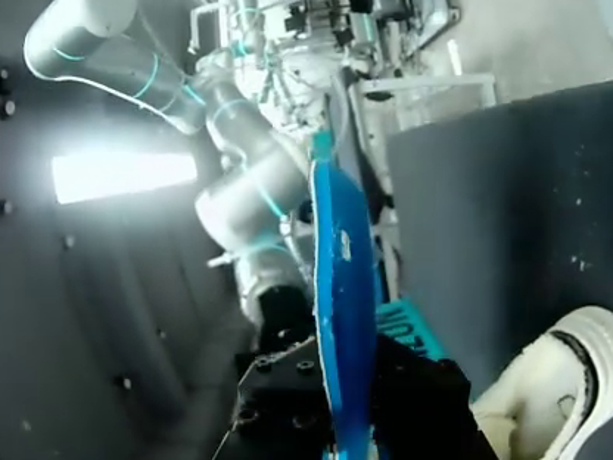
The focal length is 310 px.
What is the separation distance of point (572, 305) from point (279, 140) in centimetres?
38.4

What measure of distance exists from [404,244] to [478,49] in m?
1.217

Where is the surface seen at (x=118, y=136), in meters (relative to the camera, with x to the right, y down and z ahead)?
(-2.134, -1.004, 2.898)

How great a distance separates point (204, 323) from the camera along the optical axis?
14.799ft

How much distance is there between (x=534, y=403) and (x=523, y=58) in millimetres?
1270

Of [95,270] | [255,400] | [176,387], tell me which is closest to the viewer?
[255,400]

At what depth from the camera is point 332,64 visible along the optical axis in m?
3.858

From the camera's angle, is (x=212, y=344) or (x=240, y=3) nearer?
(x=240, y=3)

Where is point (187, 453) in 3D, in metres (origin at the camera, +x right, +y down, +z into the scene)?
(-1.348, 2.285, 2.459)

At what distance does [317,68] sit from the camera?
12.757ft

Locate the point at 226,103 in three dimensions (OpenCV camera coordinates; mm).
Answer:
(-152, -225, 520)

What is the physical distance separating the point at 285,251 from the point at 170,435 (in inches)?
135.46

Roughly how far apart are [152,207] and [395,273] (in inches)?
128.75

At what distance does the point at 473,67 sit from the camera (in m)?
1.273

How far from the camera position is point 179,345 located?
366.4 centimetres

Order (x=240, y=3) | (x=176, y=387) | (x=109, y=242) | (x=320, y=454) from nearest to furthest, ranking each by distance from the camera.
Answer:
(x=320, y=454)
(x=240, y=3)
(x=109, y=242)
(x=176, y=387)

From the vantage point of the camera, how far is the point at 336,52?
3.733 meters

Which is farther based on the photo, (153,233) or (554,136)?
(153,233)

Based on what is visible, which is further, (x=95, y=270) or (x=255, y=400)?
(x=95, y=270)

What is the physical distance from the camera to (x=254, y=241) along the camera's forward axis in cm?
43.4

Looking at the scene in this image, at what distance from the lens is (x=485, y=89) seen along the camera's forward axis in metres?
1.170

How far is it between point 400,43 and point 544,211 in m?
2.558

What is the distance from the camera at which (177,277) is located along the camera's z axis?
13.199 ft
